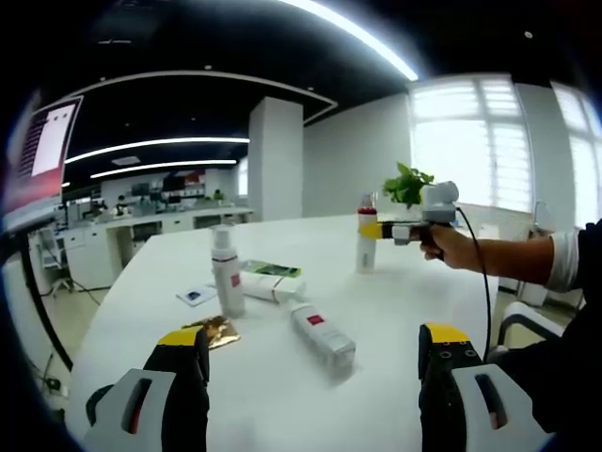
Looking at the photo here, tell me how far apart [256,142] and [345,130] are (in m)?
1.537

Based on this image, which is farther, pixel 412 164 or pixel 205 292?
pixel 412 164

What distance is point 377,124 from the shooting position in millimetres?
2533

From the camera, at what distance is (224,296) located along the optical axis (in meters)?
0.234

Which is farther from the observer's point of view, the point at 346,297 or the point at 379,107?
the point at 379,107

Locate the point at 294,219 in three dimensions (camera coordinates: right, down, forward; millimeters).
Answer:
(-100, -119, 1301)

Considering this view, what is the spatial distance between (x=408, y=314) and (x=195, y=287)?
1.177 feet

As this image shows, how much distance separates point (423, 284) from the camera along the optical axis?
0.327 meters

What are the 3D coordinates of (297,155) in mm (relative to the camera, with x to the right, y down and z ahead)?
(-202, -1323, 3015)

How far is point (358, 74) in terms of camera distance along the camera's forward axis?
203.3cm

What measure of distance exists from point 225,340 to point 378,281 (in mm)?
284

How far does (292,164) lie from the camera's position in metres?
2.988

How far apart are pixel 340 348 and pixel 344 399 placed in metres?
0.048

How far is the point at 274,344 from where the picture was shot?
195mm

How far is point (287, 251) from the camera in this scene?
1.818 feet

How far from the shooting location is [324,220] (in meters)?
1.242

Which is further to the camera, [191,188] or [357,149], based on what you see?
[191,188]

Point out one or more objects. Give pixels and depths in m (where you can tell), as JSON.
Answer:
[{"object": "white tube", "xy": [271, 282], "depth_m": 0.290}, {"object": "clear cap", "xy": [223, 239]}, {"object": "red label", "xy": [315, 320], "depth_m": 0.195}, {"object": "small card", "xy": [196, 296], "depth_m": 0.283}, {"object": "gold foil packet", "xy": [214, 331], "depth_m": 0.203}, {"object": "green potted plant", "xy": [407, 183], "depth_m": 1.017}]
